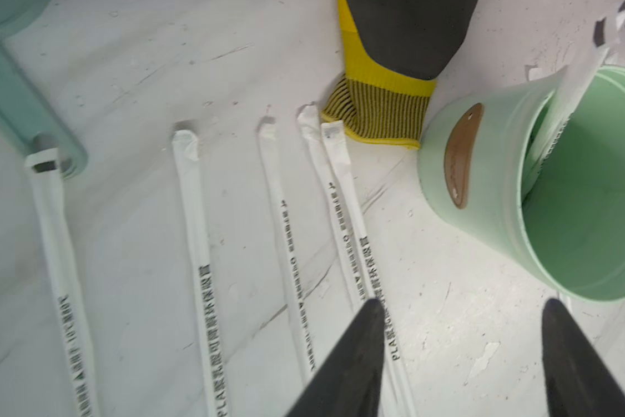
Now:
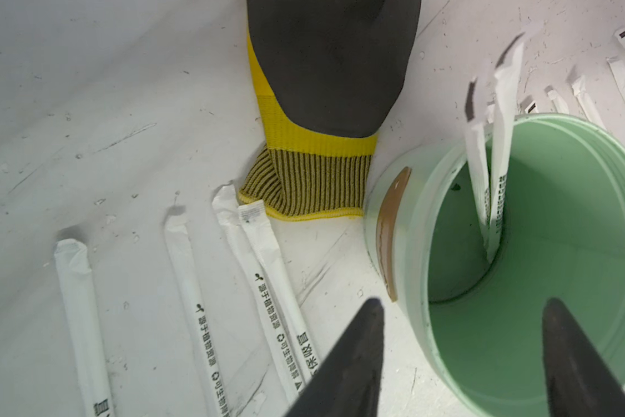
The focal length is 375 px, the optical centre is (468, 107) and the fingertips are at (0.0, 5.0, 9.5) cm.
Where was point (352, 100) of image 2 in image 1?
[420, 46]
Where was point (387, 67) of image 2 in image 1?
[452, 21]
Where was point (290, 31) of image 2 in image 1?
out of view
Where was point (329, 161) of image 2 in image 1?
[395, 96]
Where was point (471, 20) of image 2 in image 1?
out of view
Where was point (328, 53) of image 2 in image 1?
[402, 2]
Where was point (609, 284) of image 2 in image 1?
out of view
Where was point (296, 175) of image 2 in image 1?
[368, 104]
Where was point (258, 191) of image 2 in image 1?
[338, 113]
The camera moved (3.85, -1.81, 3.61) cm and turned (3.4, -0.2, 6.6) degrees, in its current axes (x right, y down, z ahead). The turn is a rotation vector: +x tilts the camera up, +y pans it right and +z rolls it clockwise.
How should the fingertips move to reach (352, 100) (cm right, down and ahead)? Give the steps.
In image 1: (420, 46)
Lens distortion: small
Without the rotation = (420, 46) rotated by (-3.4, 0.2, -6.6) degrees = (416, 74)
Disparity in x = 416 − 352 = 64 px
Pixels from centre = 416 − 468 = -52 px
Depth = (focal length × move right − pixels from centre × move ahead) ÷ disparity = (375 × 3.85 − (-52) × 3.61) ÷ 64 = (1443.75 − (-187.72)) ÷ 64 = 1631.47 ÷ 64 = 25.5 cm
Right of the camera = (x − centre x) × depth ÷ focal length = (352 − 468) × 25.5 ÷ 375 = -7.9 cm
Down from the camera = (y − centre y) × depth ÷ focal length = (100 − 107) × 25.5 ÷ 375 = -0.5 cm
From the fingertips = (right, down, depth) − fingertips = (-7.9, -0.5, 25.5) − (0.0, 5.0, 9.5) = (-7.9, -5.5, 16.0) cm
Between the fingers? no
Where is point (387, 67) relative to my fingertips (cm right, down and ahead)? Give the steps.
In image 1: (452, 21)
Lens distortion: small
Without the rotation = (452, 21) rotated by (-3.4, 0.2, -6.6) degrees = (445, 46)
Disparity in x = 445 − 387 = 58 px
Pixels from centre = 445 − 468 = -23 px
Depth = (focal length × move right − pixels from centre × move ahead) ÷ disparity = (375 × 3.85 − (-23) × 3.61) ÷ 58 = (1443.75 − (-83.03)) ÷ 58 = 1526.78 ÷ 58 = 26.3 cm
Right of the camera ≈ -5.7 cm
Down from the camera ≈ -2.6 cm
From the fingertips = (right, down, depth) − fingertips = (-5.7, -2.6, 26.3) − (0.0, 5.0, 9.5) = (-5.7, -7.6, 16.8) cm
Between the fingers? no
